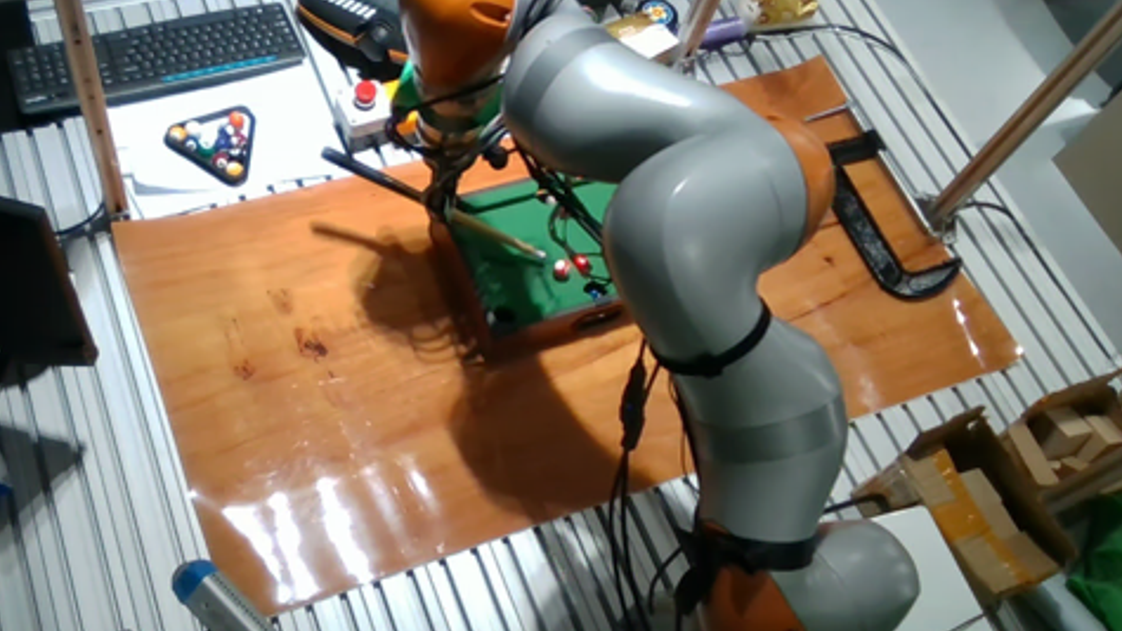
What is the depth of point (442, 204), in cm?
137.1
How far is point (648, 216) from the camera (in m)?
0.87
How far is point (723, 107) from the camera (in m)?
0.95
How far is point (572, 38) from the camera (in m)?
1.01
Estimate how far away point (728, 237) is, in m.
0.87
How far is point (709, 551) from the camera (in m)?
0.98
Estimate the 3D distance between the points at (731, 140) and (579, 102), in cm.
15.0
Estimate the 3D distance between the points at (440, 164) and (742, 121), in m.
0.49
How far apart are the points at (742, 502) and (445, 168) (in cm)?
59.7
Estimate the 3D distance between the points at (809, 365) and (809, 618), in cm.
22.4
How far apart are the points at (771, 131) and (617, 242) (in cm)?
16.6
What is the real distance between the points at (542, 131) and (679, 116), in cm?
12.6
